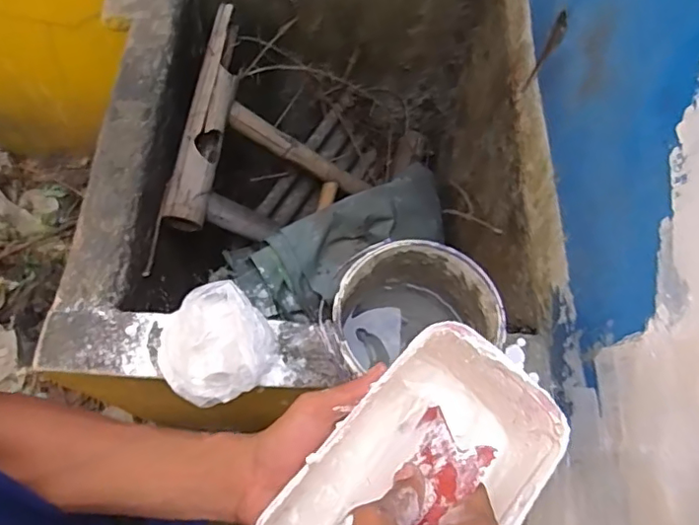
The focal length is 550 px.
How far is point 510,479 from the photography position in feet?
1.185

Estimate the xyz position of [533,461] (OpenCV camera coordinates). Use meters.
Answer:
(0.113, 0.123, 0.350)

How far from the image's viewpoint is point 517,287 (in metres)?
0.949

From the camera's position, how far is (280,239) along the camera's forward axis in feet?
3.473

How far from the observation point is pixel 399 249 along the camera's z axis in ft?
2.161

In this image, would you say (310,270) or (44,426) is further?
(310,270)

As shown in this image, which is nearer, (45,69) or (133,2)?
(133,2)

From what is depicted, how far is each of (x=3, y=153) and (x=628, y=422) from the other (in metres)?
1.928

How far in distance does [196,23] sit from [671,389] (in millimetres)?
1155

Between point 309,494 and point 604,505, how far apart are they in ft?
1.412

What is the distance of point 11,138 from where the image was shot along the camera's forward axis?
1.660 meters

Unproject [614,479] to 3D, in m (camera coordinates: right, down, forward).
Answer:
(0.282, 0.232, 0.612)

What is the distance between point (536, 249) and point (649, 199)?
0.292 meters

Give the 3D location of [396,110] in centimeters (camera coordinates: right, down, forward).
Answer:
(13.2, -43.3, 157.5)

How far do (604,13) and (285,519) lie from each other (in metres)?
0.707

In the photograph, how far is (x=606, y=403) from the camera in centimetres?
63.1

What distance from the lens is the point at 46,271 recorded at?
1541mm

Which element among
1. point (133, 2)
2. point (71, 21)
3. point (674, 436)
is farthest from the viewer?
point (71, 21)

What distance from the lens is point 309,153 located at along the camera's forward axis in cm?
131.0

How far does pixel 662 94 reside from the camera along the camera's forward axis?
1.860ft

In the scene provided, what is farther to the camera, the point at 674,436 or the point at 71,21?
the point at 71,21

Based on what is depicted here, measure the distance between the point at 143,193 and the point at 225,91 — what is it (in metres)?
0.297

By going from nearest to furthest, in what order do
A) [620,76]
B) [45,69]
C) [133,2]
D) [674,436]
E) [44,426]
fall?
[44,426], [674,436], [620,76], [133,2], [45,69]
